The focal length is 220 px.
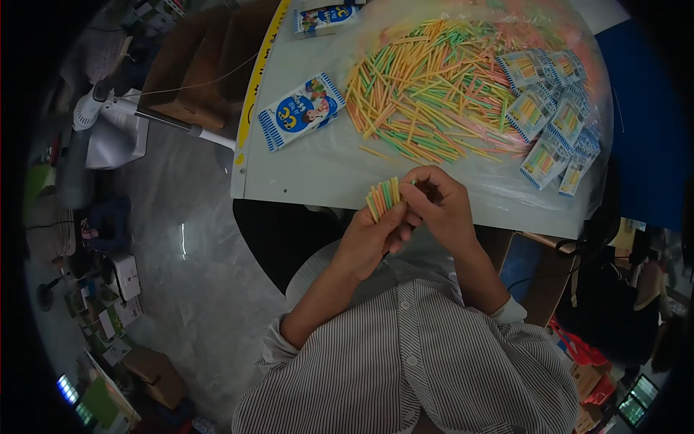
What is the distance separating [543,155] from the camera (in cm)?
27.2

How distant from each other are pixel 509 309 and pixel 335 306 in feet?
0.826

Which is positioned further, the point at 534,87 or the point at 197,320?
the point at 197,320

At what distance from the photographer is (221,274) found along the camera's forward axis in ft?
3.234

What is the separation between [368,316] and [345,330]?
0.035 metres

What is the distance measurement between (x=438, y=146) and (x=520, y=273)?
0.637m

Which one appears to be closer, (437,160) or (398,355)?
(398,355)

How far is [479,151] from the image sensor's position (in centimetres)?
28.5

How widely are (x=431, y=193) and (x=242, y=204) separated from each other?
0.403 meters

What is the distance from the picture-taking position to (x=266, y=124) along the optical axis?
26.8cm

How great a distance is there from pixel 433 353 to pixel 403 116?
30.2cm

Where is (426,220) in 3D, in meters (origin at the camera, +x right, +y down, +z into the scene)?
(0.067, -0.006, 0.225)

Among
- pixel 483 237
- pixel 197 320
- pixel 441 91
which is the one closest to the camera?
pixel 441 91

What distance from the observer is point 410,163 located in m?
0.288

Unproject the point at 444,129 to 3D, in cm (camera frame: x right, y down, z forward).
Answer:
(11.6, -13.8, 27.8)

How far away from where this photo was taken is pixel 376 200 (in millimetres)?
241

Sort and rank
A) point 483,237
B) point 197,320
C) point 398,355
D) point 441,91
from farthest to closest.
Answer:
point 197,320, point 483,237, point 441,91, point 398,355

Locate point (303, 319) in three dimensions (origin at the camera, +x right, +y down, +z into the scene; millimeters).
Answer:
(-78, 122, 266)

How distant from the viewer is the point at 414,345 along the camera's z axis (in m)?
0.225

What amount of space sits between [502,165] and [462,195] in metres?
0.155

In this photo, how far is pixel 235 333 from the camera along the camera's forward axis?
1.067 metres

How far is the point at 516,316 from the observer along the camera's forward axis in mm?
259
